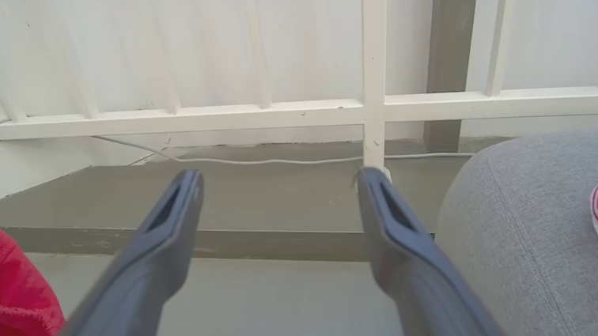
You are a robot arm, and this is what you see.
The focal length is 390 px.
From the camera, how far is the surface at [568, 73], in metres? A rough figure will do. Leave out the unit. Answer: 0.87
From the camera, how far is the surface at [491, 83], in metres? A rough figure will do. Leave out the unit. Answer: 0.68
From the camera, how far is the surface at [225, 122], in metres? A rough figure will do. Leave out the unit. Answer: 0.76
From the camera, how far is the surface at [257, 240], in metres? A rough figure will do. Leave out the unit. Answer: 0.74
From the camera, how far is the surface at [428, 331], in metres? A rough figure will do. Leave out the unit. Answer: 0.07
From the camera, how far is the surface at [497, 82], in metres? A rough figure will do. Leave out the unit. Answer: 0.68
